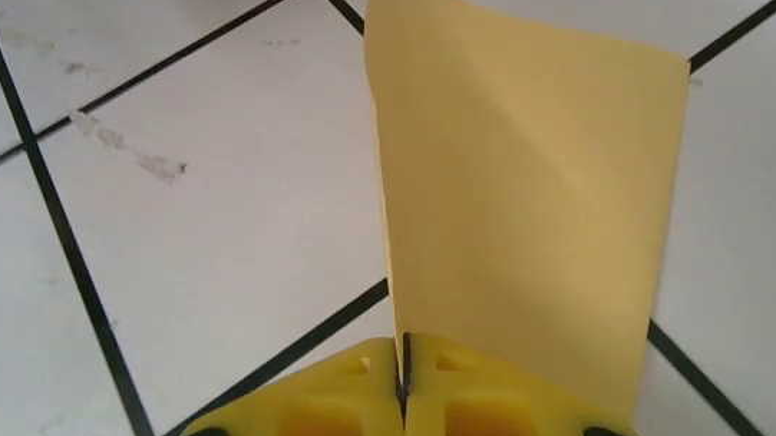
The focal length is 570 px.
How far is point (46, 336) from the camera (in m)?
0.135
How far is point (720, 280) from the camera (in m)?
0.122
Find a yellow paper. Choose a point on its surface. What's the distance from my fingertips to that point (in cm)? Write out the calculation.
Where the fingertips would meet: pixel (405, 370), depth ≈ 9.3 cm
Yellow paper: pixel (528, 136), depth ≈ 14.2 cm
Forward = object depth - fingertip depth = 14.2 - 9.3 = 4.9 cm
Right of the fingertips ≈ 3.2 cm
Down from the fingertips ≈ -4.0 cm
Total distance = sqrt(forward^2 + right^2 + down^2) = sqrt(4.9^2 + 3.2^2 + (-4.0)^2) = 7.1 cm
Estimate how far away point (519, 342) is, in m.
0.120
